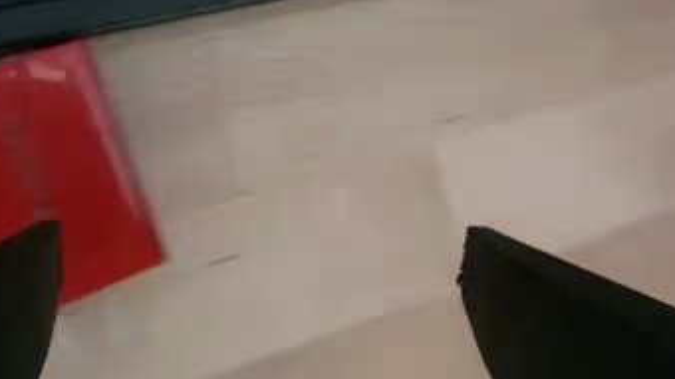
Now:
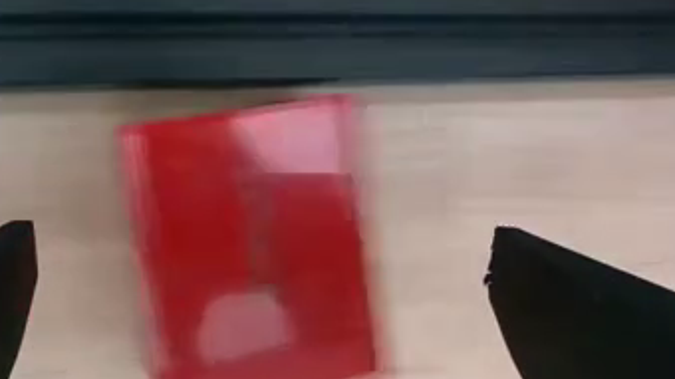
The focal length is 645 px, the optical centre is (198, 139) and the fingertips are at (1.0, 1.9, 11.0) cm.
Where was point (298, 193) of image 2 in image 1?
[55, 132]
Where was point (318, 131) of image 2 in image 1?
[62, 78]
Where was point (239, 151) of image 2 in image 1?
[0, 107]
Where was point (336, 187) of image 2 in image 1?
[85, 122]
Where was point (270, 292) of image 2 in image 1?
[49, 216]
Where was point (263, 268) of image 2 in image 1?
[39, 200]
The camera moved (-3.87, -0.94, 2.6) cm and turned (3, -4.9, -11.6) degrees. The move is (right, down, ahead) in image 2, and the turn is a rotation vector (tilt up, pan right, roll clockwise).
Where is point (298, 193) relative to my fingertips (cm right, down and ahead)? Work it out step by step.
Match in image 1: (55, 132)
Lens distortion: small
Without the rotation = (55, 132) rotated by (-3, 4.9, 11.6) degrees = (112, 143)
Parallax in x = 112 - 298 = -186 px
Pixels from centre = 112 - 198 = -86 px
Depth = (focal length × move right - pixels from centre × move ahead) / parallax = (645 × (-3.87) - (-86) × 2.6) / (-186) = (-2496.15 - (-223.6)) / (-186) = -2272.55 / (-186) = 12.2 cm
Right of the camera = (x - centre x) × depth / focal length = (298 - 198) × 12.2 / 645 = 1.9 cm
Down from the camera = (y - centre y) × depth / focal length = (193 - 139) × 12.2 / 645 = 1.0 cm
Offset = (right, down, depth) - fingertips = (1.9, 1.0, 12.2) - (1.0, 1.9, 11.0) = (0.9, -0.9, 1.2) cm
Between the fingers? no
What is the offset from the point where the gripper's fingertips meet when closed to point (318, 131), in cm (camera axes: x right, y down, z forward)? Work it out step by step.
Match in image 1: (62, 78)
Lens distortion: small
Without the rotation = (62, 78) rotated by (-3, 4.9, 11.6) degrees = (130, 92)
Parallax in x = 130 - 318 = -188 px
Pixels from centre = 130 - 198 = -68 px
Depth = (focal length × move right - pixels from centre × move ahead) / parallax = (645 × (-3.87) - (-68) × 2.6) / (-188) = (-2496.15 - (-176.8)) / (-188) = -2319.35 / (-188) = 12.3 cm
Right of the camera = (x - centre x) × depth / focal length = (318 - 198) × 12.3 / 645 = 2.3 cm
Down from the camera = (y - centre y) × depth / focal length = (131 - 139) × 12.3 / 645 = -0.2 cm
Offset = (right, down, depth) - fingertips = (2.3, -0.2, 12.3) - (1.0, 1.9, 11.0) = (1.3, -2.1, 1.3) cm
Between the fingers? no
